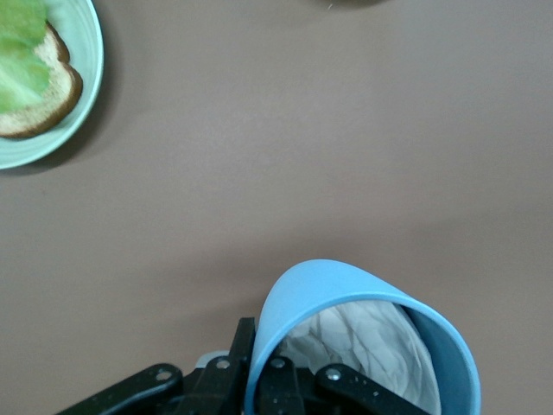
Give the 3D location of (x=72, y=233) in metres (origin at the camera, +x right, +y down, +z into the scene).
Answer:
(-0.194, 0.021, 0.311)

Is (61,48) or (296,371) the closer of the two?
(296,371)

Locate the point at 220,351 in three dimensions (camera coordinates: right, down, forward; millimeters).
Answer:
(-56, 135, 321)

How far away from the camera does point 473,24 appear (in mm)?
304

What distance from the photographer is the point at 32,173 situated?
1.004ft

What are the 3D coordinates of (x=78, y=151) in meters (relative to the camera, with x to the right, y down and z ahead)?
(-0.185, -0.055, 0.305)

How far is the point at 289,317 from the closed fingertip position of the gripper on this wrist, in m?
0.06

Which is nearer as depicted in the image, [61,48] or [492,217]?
[61,48]

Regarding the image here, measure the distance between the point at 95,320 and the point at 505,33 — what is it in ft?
1.53

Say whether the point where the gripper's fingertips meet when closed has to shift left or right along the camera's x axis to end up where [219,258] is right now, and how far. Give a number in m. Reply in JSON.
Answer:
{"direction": "left", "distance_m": 0.046}

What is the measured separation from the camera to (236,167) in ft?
1.02

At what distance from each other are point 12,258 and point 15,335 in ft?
0.25

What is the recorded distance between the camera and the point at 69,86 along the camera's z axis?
285 mm

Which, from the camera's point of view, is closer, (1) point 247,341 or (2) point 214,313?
(1) point 247,341

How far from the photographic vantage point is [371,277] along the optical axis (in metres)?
0.16

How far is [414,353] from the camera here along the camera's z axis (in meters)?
0.13

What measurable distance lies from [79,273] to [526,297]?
431 mm

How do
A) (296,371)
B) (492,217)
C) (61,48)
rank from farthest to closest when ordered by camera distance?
(492,217), (61,48), (296,371)

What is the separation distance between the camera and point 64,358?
32.0 cm

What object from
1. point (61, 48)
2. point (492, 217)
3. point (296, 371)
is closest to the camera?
point (296, 371)

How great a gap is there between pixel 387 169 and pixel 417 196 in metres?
0.04

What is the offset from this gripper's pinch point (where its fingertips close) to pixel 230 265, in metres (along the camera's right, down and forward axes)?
(-0.036, -0.011, 0.152)

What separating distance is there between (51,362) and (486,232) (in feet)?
1.43

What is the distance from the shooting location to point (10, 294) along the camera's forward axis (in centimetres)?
31.4

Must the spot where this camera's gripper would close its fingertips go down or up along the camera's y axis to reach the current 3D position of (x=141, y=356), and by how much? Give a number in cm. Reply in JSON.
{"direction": "down", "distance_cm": 7.8}

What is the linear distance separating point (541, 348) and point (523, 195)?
0.504 feet

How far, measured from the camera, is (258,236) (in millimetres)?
315
